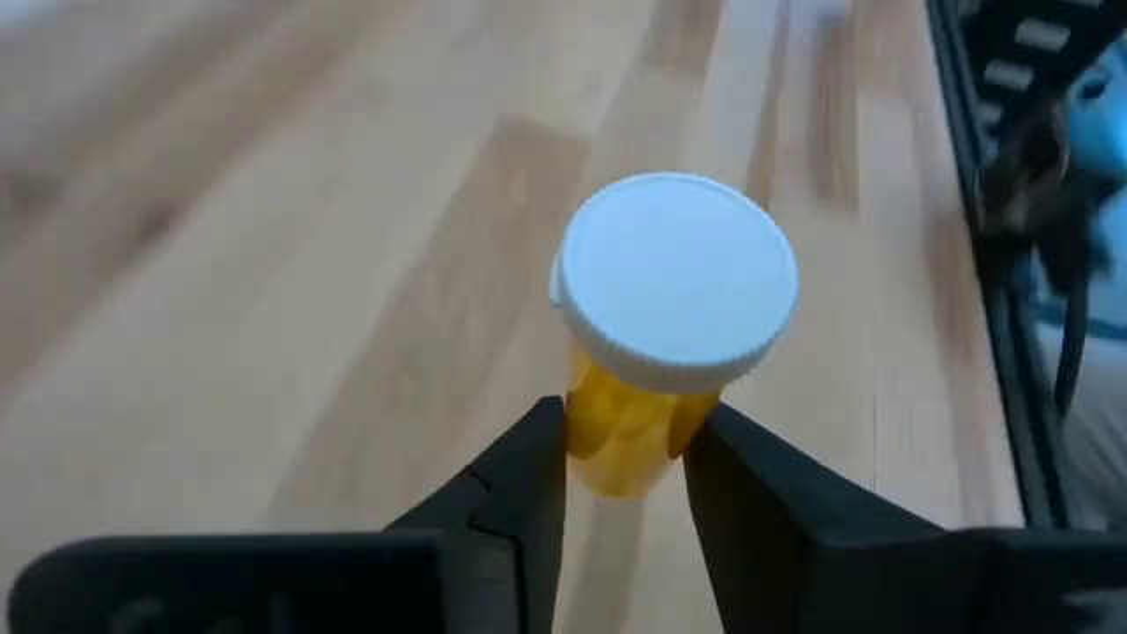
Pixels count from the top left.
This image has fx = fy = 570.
Before the grasp: does the white cap fit within a 0.5 in grip aperture? No
